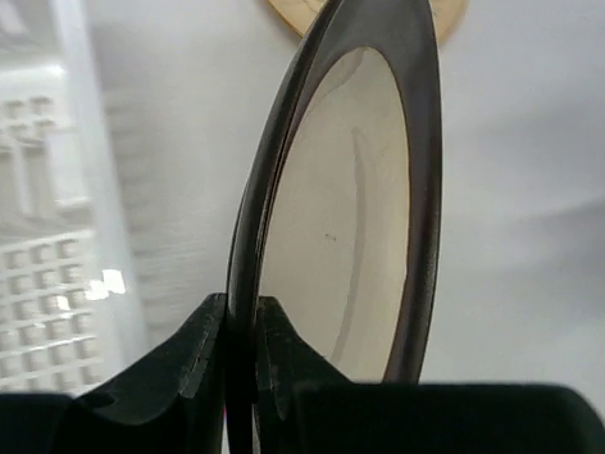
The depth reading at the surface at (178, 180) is 16.3 in.
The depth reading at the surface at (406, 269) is 10.6 in.
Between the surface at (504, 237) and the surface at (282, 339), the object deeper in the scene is the surface at (504, 237).
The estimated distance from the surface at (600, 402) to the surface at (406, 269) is 13.1 in.
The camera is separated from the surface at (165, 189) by 16.2 in.
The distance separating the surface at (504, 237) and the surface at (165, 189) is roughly 12.2 in.
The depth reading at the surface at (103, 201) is 10.2 in.
